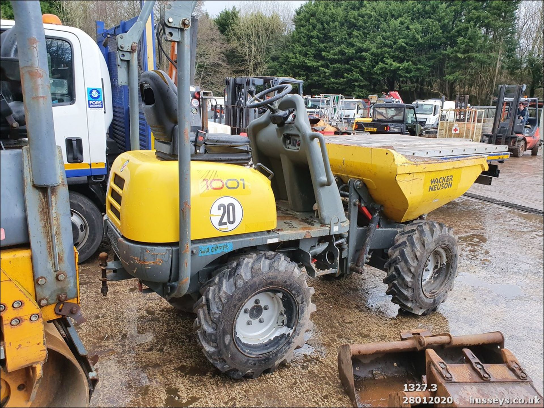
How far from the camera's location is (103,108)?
4570 mm

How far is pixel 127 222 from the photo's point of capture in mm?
2588

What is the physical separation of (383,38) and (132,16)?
73.1ft

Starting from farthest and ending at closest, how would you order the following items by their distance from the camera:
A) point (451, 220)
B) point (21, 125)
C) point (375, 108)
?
point (375, 108)
point (451, 220)
point (21, 125)

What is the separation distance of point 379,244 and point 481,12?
110ft

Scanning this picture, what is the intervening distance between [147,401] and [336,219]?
1.90 m

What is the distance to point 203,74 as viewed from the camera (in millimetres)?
26500

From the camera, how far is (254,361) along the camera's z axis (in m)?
2.87

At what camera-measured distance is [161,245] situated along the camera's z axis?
8.43ft

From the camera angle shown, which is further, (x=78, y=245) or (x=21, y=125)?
(x=78, y=245)

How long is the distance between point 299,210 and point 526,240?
4570 mm

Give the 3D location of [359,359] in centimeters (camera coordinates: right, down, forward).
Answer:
(62, 110, 293)

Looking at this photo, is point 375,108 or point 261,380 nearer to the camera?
point 261,380

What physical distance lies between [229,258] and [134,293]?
1.87 meters

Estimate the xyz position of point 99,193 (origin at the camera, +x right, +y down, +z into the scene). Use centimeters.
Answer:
(-198, -12, 476)

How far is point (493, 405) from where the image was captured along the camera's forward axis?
2.38 metres

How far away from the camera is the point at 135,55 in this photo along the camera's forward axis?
10.7 ft

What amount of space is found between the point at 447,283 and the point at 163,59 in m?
5.67

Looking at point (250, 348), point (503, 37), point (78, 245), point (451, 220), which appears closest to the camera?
point (250, 348)

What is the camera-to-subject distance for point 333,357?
3.30m

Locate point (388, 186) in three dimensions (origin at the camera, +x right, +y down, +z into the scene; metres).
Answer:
(1.01, -0.15, 3.58)

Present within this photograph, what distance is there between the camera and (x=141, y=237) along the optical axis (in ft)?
8.31

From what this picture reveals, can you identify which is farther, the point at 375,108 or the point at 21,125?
the point at 375,108
